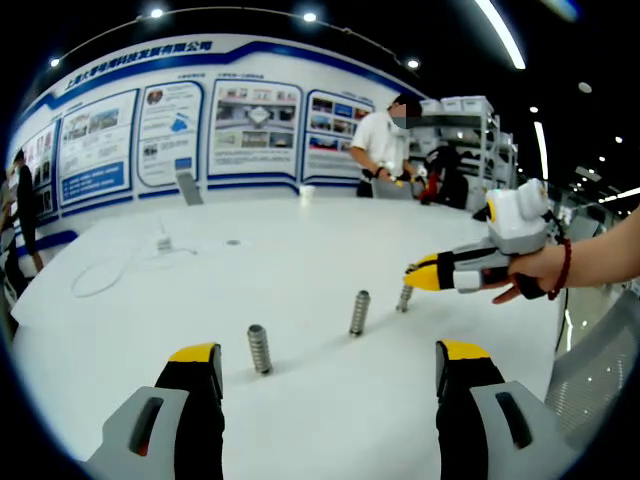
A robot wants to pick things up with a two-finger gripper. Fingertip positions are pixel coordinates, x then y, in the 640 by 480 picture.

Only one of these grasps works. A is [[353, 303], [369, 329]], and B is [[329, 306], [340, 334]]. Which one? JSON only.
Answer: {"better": "A", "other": "misses"}

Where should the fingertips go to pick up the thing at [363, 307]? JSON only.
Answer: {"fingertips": [[348, 318], [370, 312]]}

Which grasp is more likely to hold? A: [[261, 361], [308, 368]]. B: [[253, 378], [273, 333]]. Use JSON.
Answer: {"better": "B", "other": "finger_hits_object"}

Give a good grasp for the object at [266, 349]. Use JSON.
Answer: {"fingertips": [[233, 347], [290, 358]]}

